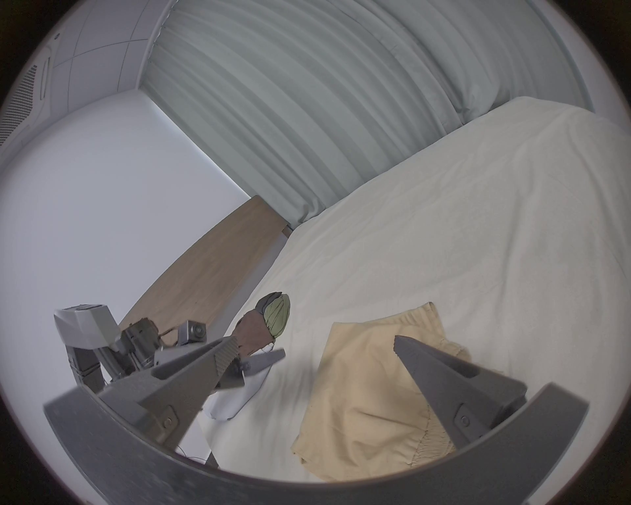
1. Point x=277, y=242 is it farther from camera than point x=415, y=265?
yes
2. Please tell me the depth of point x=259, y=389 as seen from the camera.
36.5cm
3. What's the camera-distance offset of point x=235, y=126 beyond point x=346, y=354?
79.9cm
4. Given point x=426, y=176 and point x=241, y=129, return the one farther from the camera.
point x=241, y=129
